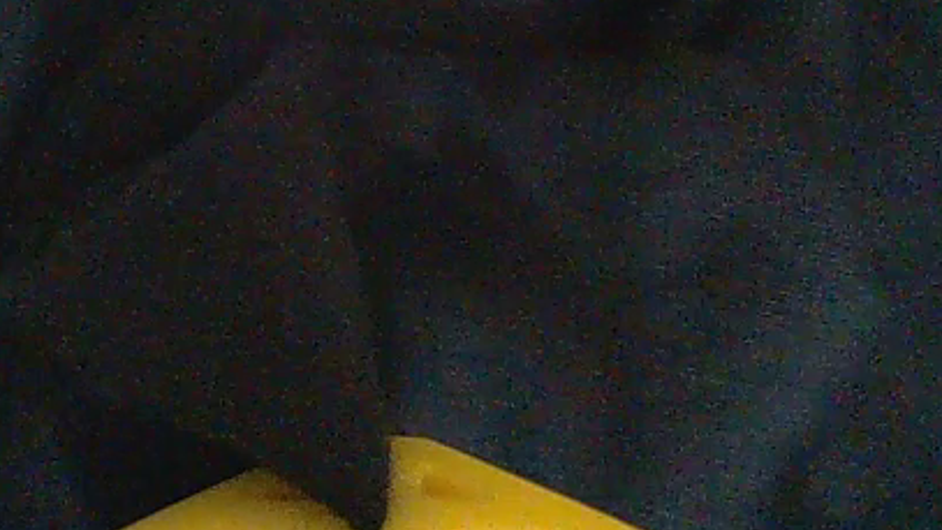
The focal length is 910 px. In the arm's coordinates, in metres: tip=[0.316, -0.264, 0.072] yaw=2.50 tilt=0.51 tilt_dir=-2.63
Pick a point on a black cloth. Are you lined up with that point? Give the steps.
Black cloth: pixel (290, 290)
Spot straight below the gripper: (321, 401)
Gap right in the picture ~ -0.007 m
Gap up in the picture ~ 0.020 m
Picture right, in the arm's axes = (cos(yaw), sin(yaw)) = (cos(2.50), sin(2.50)) = (-0.801, 0.598)
Picture up, in the arm's axes = (-sin(yaw), cos(yaw)) = (-0.598, -0.801)
Move = gap right * picture right + gap up * picture up = -0.007 * (-0.801, 0.598) + 0.020 * (-0.598, -0.801) = (-0.006, -0.020) m
Goal = tip + move = (0.316, -0.264) + (-0.006, -0.020) = (0.310, -0.284) m
Length of the move = sqrt((-0.006)**2 + (-0.020)**2) = 0.021 m
Lined up (within 0.02 m)? 0.021 >= 0.02, so no
